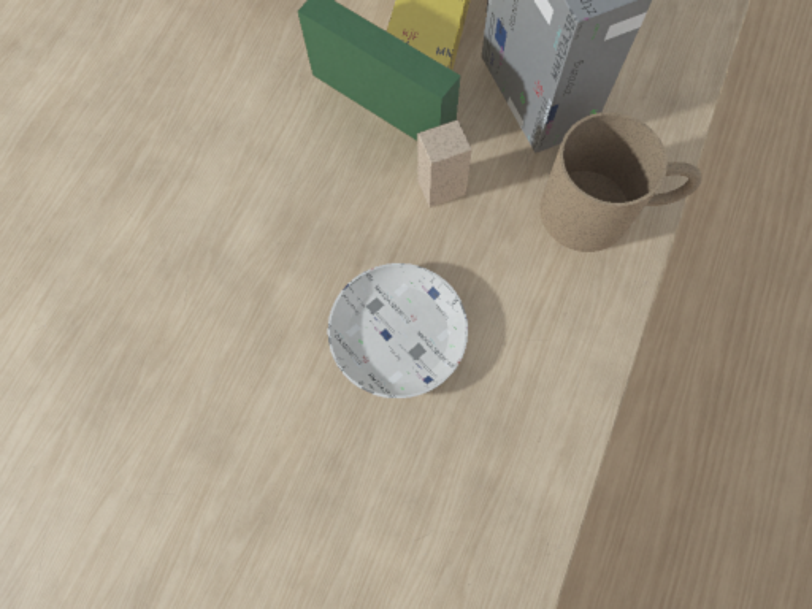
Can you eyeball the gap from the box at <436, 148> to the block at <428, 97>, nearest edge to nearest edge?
1.8 cm
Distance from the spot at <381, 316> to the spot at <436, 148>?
14.2 cm
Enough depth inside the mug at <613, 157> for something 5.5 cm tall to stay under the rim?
yes
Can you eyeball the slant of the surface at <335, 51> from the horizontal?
90 degrees
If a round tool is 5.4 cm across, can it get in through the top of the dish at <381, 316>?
yes
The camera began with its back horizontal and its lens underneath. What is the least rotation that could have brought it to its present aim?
18 degrees
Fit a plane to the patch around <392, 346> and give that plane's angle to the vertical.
90 degrees
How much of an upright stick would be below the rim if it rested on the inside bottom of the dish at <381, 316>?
1.4 cm
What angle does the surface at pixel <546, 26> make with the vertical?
0 degrees
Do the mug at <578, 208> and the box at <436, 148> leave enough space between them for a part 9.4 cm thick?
no
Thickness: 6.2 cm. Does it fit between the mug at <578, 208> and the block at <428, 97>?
yes
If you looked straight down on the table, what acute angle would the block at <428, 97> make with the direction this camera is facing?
51 degrees
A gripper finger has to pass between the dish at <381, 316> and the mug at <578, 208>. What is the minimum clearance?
10.2 cm
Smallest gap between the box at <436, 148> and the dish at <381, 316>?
6.2 cm
